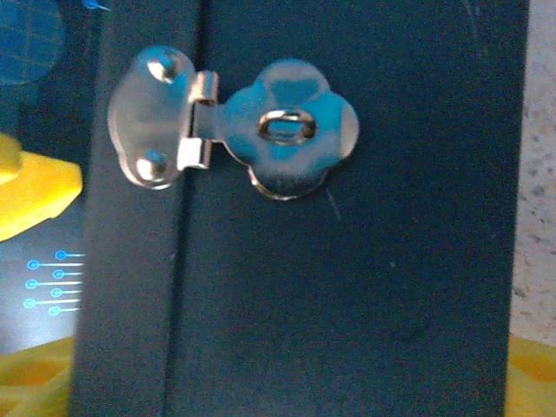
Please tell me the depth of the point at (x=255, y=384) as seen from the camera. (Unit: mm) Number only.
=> 62
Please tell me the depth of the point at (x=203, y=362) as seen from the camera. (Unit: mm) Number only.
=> 63
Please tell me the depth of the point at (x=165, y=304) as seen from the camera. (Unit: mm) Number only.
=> 63
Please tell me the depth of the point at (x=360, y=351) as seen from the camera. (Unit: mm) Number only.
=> 62
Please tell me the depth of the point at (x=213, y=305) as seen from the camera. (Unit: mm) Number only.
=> 63
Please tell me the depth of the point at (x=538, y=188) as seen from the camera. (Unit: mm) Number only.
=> 113
